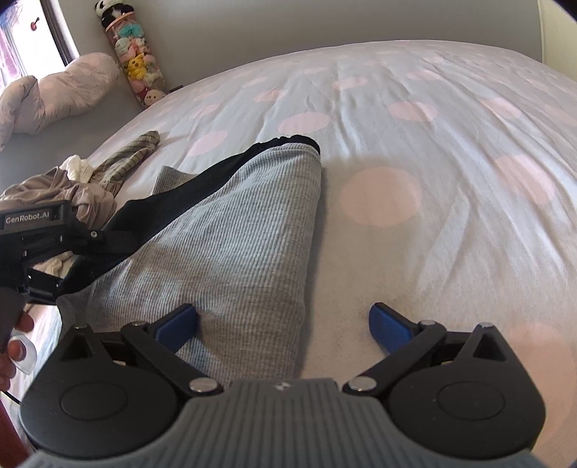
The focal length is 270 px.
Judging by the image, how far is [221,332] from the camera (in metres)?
0.133

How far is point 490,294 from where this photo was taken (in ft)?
0.390

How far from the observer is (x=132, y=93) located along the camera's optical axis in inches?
68.30

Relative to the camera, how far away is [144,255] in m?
0.179

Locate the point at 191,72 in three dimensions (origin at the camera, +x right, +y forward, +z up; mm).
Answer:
(-737, 1752, 1346)

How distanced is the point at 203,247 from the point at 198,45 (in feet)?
6.981

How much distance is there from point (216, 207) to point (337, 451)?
0.181 metres

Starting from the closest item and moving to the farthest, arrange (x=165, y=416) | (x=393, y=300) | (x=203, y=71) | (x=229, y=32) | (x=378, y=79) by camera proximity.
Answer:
(x=165, y=416) < (x=393, y=300) < (x=378, y=79) < (x=229, y=32) < (x=203, y=71)

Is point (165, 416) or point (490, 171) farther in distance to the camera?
point (490, 171)

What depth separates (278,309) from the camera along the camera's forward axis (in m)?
0.134

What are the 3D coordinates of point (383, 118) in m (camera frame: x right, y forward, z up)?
(0.121, 0.290, 0.150)

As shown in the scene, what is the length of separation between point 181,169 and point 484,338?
14.44 inches

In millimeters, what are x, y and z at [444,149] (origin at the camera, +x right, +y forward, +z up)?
(157, 220, 90)

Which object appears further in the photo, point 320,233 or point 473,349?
point 320,233

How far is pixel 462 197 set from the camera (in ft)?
0.570

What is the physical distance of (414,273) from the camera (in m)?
0.146

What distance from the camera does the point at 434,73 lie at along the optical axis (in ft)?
1.276

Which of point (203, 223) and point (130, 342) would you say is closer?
point (130, 342)

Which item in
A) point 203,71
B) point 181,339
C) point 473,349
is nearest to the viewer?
point 473,349

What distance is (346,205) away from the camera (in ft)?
0.661

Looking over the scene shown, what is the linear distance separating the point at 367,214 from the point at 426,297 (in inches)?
3.04

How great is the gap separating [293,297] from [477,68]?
2.188ft

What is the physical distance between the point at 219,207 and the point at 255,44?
1.936 m
